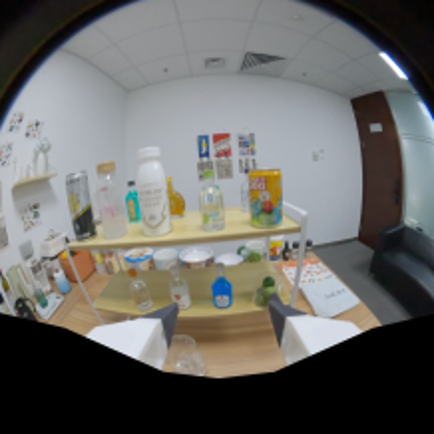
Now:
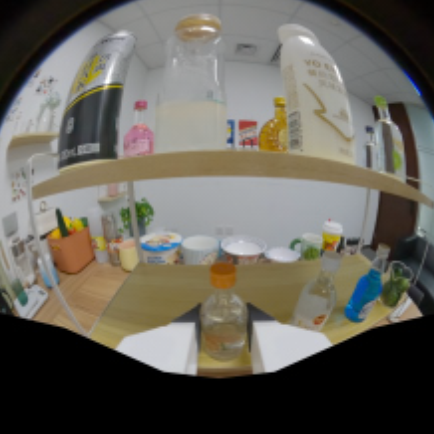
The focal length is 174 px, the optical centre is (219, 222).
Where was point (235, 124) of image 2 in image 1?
[210, 138]
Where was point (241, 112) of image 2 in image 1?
[214, 126]
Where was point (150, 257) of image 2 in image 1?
[131, 266]
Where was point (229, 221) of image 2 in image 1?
hidden
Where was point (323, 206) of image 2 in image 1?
[301, 205]
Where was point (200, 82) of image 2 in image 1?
[109, 215]
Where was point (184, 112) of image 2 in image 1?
[108, 226]
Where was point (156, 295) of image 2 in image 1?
[125, 285]
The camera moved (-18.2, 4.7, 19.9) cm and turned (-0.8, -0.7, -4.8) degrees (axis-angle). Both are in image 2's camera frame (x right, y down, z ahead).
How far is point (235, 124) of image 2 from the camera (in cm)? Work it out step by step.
In image 1: (210, 138)
Lens distortion: too large to triangulate
Depth by eye: about 168.6 cm
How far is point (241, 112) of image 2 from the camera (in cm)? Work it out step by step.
In image 1: (214, 126)
Lens distortion: too large to triangulate
Depth by eye: about 164.5 cm
